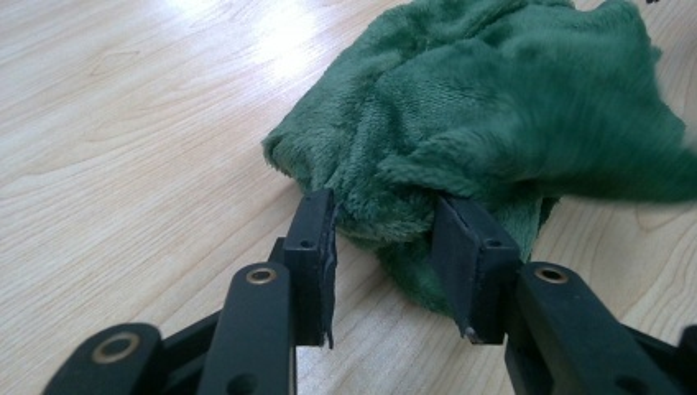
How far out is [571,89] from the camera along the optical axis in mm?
114

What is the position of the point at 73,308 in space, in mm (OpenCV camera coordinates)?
(-110, 44, 141)

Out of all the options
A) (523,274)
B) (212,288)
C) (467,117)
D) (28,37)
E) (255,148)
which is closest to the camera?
(523,274)

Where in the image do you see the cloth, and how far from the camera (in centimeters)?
(492, 106), 9.3 centimeters

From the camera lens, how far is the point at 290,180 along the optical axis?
17.2 centimetres

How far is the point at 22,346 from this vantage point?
0.440 ft

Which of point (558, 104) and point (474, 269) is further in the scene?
point (558, 104)

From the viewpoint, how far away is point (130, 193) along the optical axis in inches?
6.69

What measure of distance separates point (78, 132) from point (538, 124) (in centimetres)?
22.0

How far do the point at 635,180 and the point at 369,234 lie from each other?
0.290 ft

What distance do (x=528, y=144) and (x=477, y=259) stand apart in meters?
0.034

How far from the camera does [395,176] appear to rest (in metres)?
0.088

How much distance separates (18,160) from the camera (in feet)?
0.598

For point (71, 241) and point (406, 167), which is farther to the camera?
point (71, 241)

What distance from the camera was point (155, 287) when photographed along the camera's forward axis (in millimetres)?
145

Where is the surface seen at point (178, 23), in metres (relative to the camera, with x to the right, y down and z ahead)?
(-0.117, -0.119, 0.243)

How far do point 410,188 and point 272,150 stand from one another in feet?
0.198

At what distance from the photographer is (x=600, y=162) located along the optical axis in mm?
105
